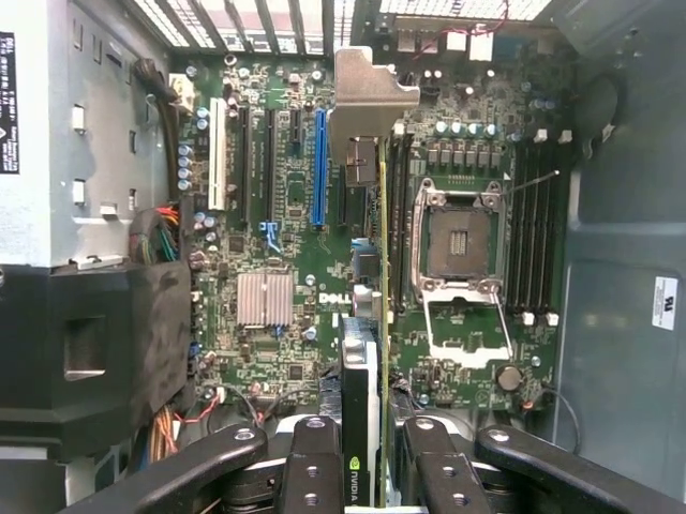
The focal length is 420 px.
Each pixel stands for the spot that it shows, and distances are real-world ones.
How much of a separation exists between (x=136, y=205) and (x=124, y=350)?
0.353 feet

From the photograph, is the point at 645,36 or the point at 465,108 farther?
the point at 465,108

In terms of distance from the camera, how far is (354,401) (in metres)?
0.129

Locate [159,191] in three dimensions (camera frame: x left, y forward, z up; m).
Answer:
(0.140, 0.322, 0.054)

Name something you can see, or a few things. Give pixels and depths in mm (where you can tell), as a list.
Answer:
- motherboard [280,247]: 347 mm
- empty processor socket [462,242]: 349 mm
- gpu [363,364]

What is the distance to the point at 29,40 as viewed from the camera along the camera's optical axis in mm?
193

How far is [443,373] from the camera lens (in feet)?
1.172

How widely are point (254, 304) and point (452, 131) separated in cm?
21.3

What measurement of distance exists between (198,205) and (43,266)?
151 millimetres

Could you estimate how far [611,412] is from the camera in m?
0.290

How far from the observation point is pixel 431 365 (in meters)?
0.357

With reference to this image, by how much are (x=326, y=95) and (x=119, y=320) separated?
0.745 ft

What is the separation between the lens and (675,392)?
0.775ft

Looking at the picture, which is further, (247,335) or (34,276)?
(247,335)

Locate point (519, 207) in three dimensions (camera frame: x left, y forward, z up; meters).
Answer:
(-0.147, 0.348, 0.045)

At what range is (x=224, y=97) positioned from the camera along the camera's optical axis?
0.337 meters

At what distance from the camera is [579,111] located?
1.099ft

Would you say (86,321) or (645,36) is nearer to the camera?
(86,321)
